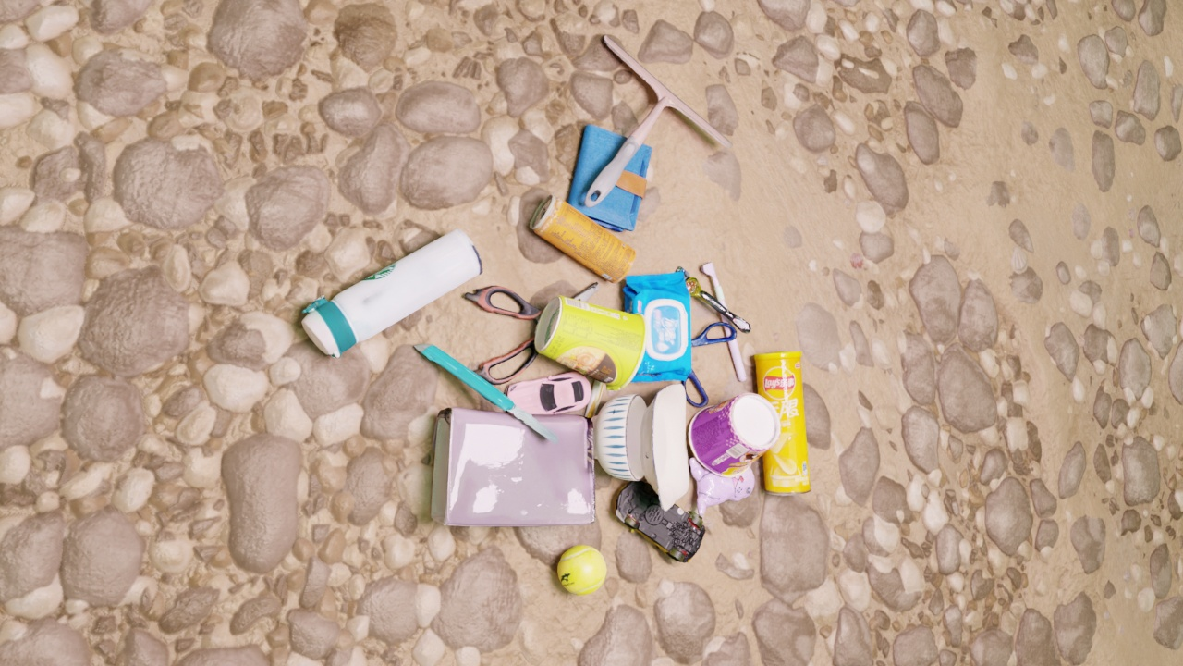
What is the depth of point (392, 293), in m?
1.006
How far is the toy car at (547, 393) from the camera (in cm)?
114.2
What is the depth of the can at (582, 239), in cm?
116.5
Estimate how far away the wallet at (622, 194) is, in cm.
120.2
